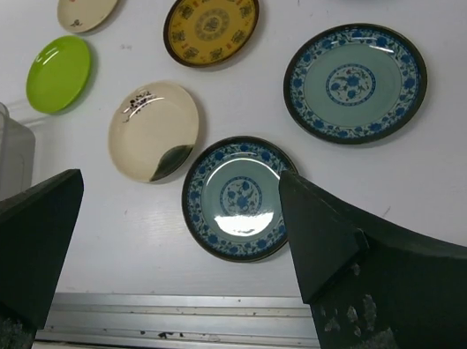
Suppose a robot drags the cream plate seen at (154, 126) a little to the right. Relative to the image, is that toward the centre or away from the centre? Toward the centre.
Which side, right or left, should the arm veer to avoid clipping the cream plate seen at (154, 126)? Right.
